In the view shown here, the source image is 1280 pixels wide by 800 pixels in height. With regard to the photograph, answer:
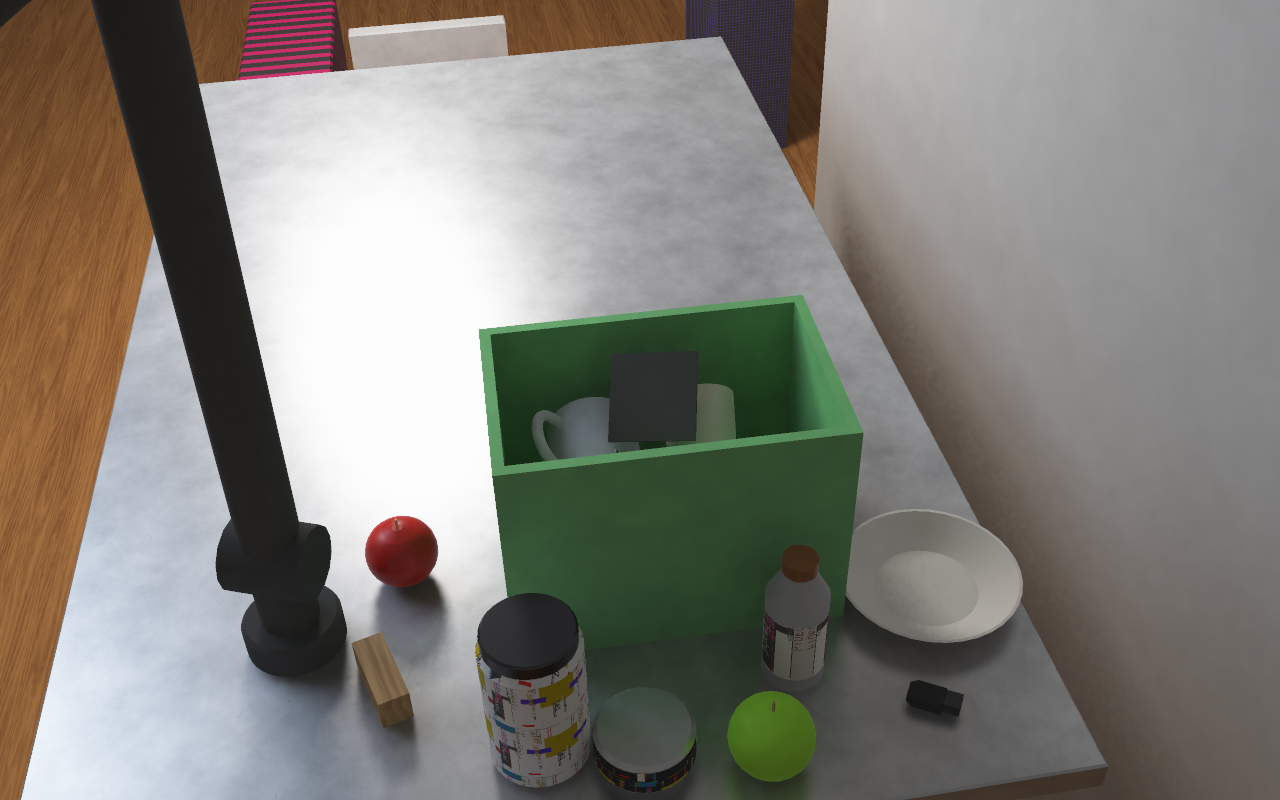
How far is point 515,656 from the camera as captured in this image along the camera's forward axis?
970 mm

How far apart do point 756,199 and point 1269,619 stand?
88.1 centimetres

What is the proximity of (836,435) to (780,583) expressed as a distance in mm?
131

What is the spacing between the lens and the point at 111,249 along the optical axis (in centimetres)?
333.8

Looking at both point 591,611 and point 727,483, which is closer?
point 727,483

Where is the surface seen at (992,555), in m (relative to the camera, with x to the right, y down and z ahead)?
(0.331, 0.146, 1.221)

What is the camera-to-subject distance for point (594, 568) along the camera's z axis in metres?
1.102

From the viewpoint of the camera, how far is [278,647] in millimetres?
1130

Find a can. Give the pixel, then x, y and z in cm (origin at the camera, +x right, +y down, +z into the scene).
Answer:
(644, 740), at (0.4, 27.4, 104.6)

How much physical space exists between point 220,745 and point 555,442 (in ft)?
1.257

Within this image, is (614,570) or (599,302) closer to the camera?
(614,570)

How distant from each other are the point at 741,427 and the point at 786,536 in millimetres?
193

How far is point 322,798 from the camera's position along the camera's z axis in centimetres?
105.1

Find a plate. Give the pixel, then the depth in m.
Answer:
[932, 576], 1.220 m

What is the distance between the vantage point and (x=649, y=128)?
76.45 inches

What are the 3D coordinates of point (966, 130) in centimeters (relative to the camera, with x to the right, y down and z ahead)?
(42.0, -34.6, 167.4)

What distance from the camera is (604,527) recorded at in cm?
107.4

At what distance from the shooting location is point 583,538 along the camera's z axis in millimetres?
1078
